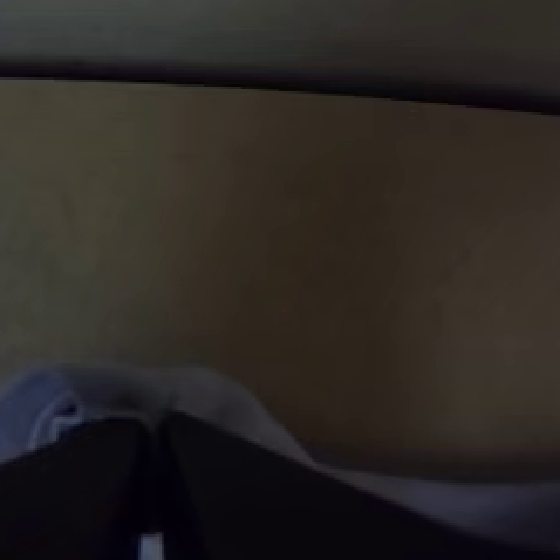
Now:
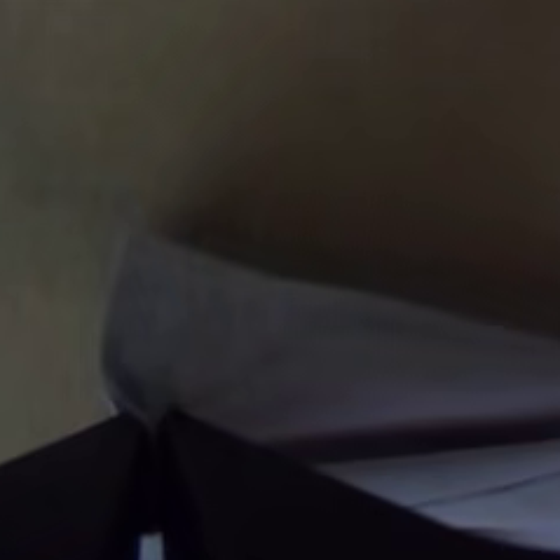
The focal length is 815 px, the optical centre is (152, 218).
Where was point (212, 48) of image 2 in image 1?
out of view
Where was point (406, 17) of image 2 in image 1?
[223, 285]
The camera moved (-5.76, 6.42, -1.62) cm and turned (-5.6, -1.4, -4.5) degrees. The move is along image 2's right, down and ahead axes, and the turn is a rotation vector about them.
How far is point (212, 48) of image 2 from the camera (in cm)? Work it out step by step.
In image 1: out of view, so can't triangulate
Depth by eye ≈ 23.3 cm
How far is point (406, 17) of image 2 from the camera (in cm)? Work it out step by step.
In image 1: (223, 285)
Lens distortion: too large to triangulate
Depth by eye ≈ 25.1 cm
